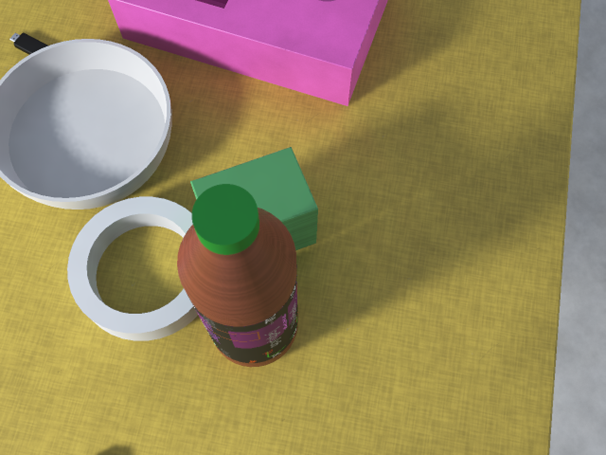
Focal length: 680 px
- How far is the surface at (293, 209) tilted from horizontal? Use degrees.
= 1
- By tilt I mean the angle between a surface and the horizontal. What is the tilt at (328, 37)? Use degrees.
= 0
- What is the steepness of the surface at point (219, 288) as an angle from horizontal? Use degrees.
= 65
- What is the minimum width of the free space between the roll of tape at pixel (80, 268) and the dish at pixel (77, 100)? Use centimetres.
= 0.5
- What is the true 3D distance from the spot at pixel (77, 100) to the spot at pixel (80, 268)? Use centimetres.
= 15.6
